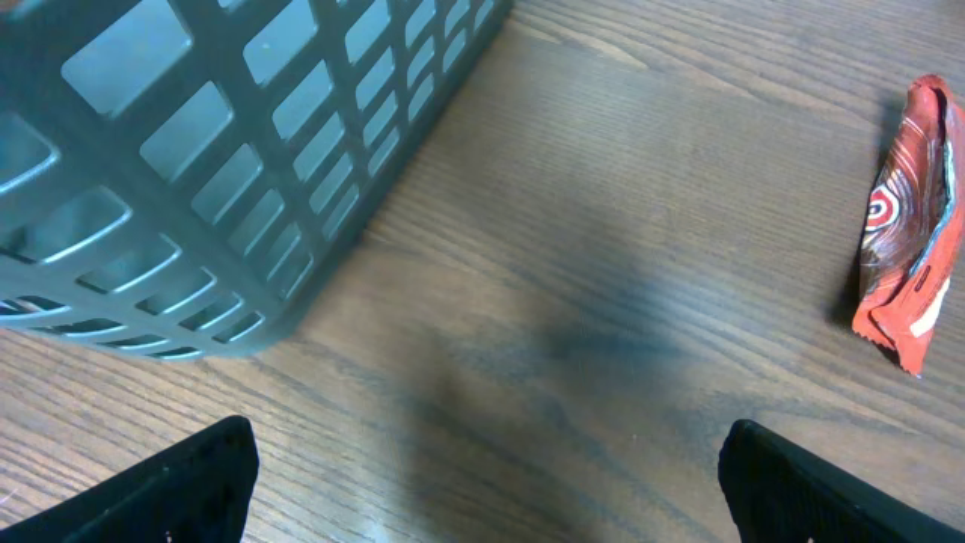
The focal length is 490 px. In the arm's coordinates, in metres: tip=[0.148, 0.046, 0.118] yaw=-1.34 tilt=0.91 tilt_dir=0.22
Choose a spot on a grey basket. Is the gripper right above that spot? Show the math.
Grey basket: at (175, 103)
Going straight down, the gripper lands at: (475, 482)
Offset right in the image ≈ -0.066 m
Offset up in the image ≈ 0.067 m
Image right, in the arm's axes = (cos(yaw), sin(yaw)) = (cos(-1.34), sin(-1.34)) = (0.229, -0.973)
Image up, in the arm's axes = (-sin(yaw), cos(yaw)) = (0.973, 0.229)
Move = offset right · image right + offset up · image up = -0.066 · (0.229, -0.973) + 0.067 · (0.973, 0.229) = (0.050, 0.080) m
Target = tip + move = (0.148, 0.046) + (0.050, 0.080) = (0.198, 0.126) m
Distance to move = √(0.050² + 0.080²) = 0.094 m
Lined up (within 0.02 m)? 0.094 ≥ 0.02, so no
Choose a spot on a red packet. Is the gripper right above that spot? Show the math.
Red packet: at (915, 211)
Going straight down, the gripper lands at: (475, 482)
Offset right in the image ≈ 0.220 m
Offset up in the image ≈ 0.125 m
Image right, in the arm's axes = (cos(yaw), sin(yaw)) = (cos(-1.34), sin(-1.34)) = (0.229, -0.973)
Image up, in the arm's axes = (-sin(yaw), cos(yaw)) = (0.973, 0.229)
Move = offset right · image right + offset up · image up = 0.220 · (0.229, -0.973) + 0.125 · (0.973, 0.229) = (0.172, -0.185) m
Target = tip + move = (0.148, 0.046) + (0.172, -0.185) = (0.320, -0.139) m
Distance to move = √(0.172² + (-0.185)²) = 0.253 m
Lined up (within 0.02 m)? 0.253 ≥ 0.02, so no
